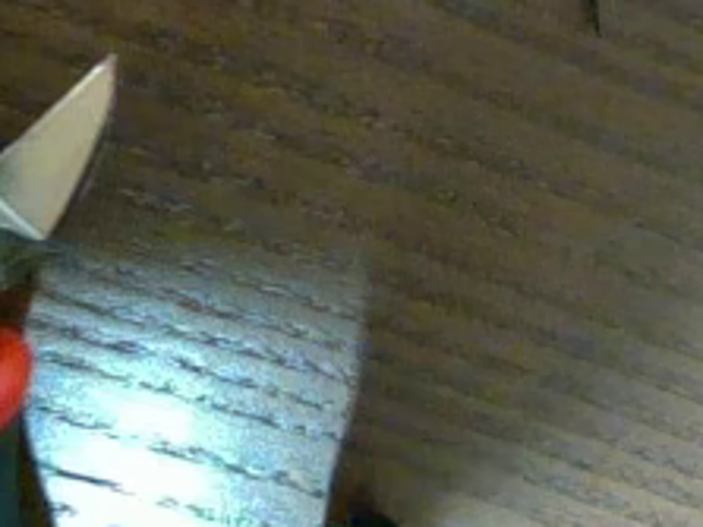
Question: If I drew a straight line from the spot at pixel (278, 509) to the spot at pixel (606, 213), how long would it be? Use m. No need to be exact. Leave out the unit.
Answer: 0.04

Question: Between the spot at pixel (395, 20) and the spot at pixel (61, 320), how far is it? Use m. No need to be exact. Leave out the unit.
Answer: 0.04

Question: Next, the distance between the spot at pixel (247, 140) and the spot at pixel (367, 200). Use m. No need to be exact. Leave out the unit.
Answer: 0.01

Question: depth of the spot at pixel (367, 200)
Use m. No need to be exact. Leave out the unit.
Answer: 0.08

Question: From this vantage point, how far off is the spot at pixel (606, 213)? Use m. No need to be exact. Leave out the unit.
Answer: 0.09

